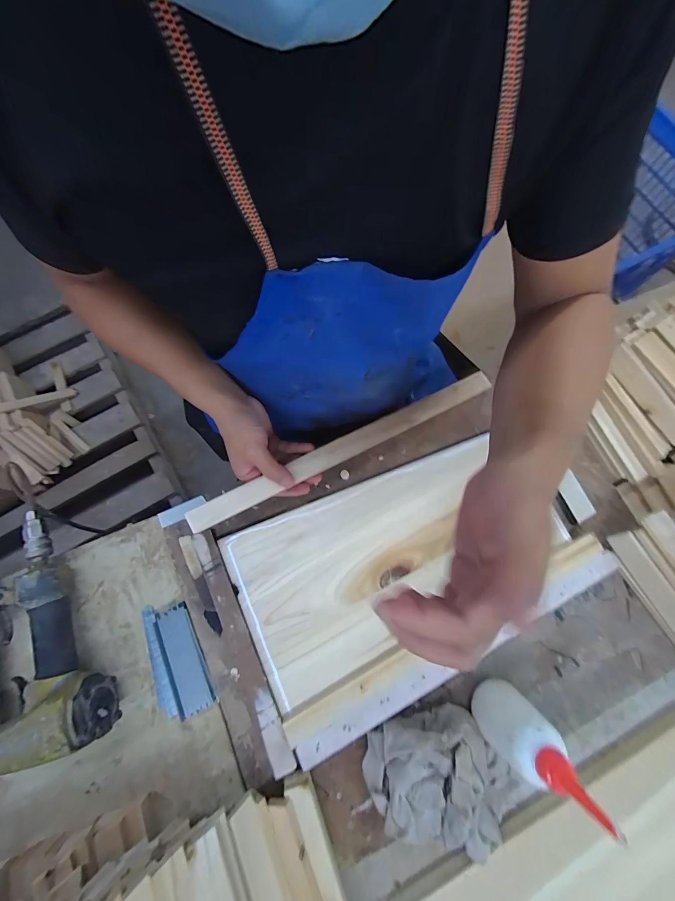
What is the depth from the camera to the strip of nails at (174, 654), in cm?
38.6
